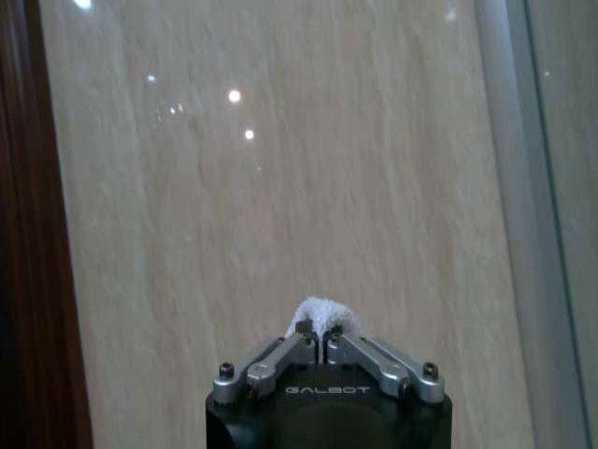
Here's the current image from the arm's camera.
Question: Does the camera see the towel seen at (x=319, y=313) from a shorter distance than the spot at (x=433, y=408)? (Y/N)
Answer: N

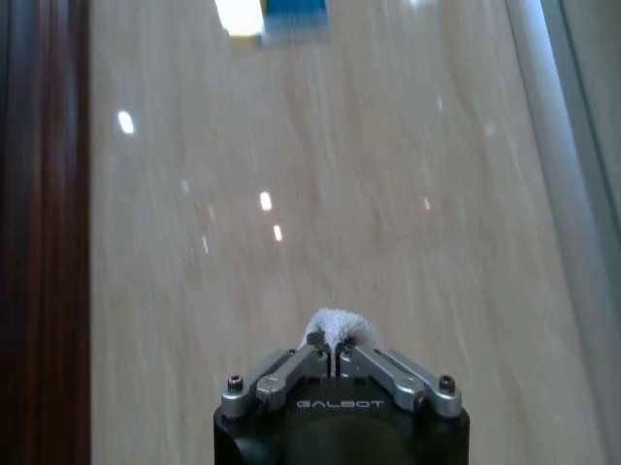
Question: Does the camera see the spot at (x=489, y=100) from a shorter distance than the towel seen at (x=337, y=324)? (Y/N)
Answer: N

